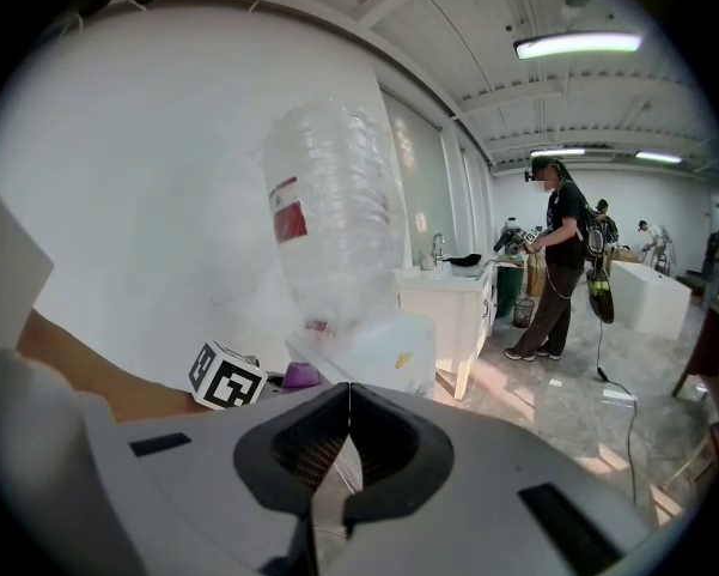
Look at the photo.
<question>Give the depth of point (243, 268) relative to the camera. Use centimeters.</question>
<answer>approximately 58.8cm</answer>
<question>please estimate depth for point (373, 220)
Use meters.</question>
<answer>approximately 0.294m</answer>
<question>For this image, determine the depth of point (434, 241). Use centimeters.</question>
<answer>approximately 131.1cm</answer>
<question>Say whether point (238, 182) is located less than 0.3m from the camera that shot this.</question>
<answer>no</answer>
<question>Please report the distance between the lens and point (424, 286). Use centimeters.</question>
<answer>approximately 99.3cm</answer>
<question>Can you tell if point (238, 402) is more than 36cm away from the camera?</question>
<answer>no</answer>
